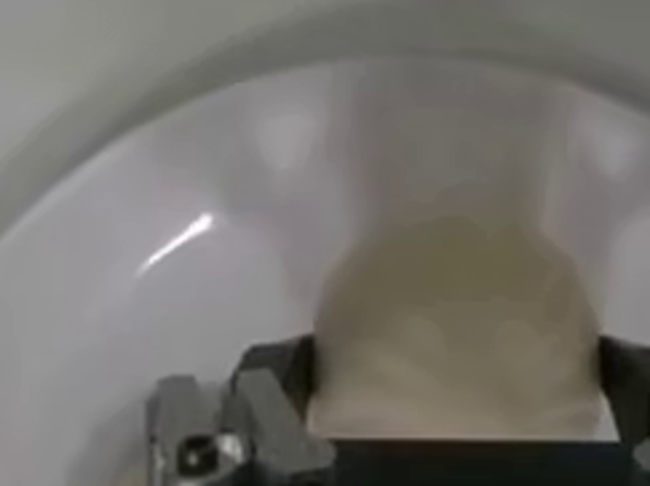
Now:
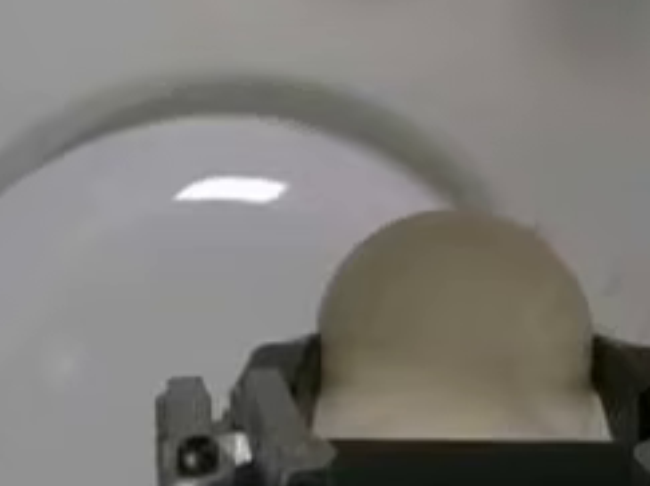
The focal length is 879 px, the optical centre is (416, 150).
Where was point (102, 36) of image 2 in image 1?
[56, 37]
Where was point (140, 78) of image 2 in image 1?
[122, 82]
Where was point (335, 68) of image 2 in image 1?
out of view
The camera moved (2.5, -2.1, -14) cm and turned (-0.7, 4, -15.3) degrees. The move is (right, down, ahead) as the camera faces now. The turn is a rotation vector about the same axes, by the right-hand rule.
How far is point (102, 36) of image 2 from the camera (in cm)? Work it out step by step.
In image 1: (56, 37)
Lens distortion: small
With the camera's turn undone = (56, 37) rotated by (0.7, -4, 15.3) degrees = (28, -80)
Shift in y = -80 - 36 = -116 px
Pixels from centre = -80 - 150 = -230 px
Depth = (focal length × move down - pixels from centre × move ahead) / shift = (879 × (-2.1) - (-230) × (-14)) / (-116) = (-1845.9 - 3220) / (-116) = -5065.9 / (-116) = 43.7 cm
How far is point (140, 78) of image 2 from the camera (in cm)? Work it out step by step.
In image 1: (122, 82)
Lens distortion: small
With the camera's turn undone = (122, 82) rotated by (0.7, -4, 15.3) degrees = (83, -16)
Shift in y = -16 - 78 = -94 px
Pixels from centre = -16 - 150 = -166 px
Depth = (focal length × move down - pixels from centre × move ahead) / shift = (879 × (-2.1) - (-166) × (-14)) / (-94) = (-1845.9 - 2324) / (-94) = -4169.9 / (-94) = 44.4 cm
